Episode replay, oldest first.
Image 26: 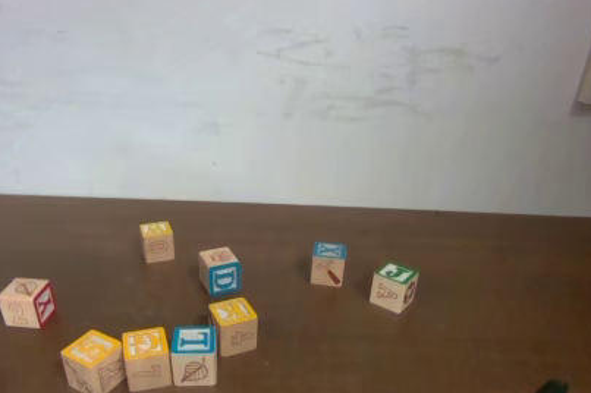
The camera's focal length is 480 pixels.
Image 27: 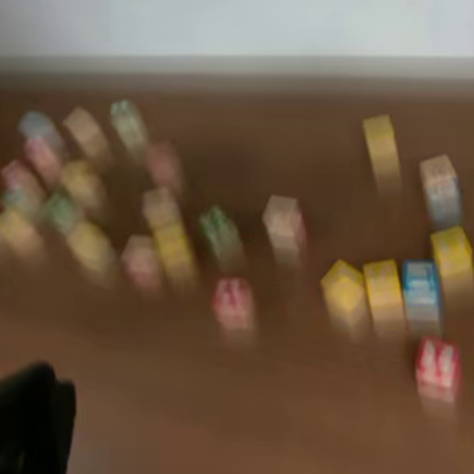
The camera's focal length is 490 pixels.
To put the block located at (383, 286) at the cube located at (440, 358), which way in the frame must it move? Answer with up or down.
down

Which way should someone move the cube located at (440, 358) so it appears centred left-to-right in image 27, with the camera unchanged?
left

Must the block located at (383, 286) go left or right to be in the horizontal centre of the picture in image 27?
left

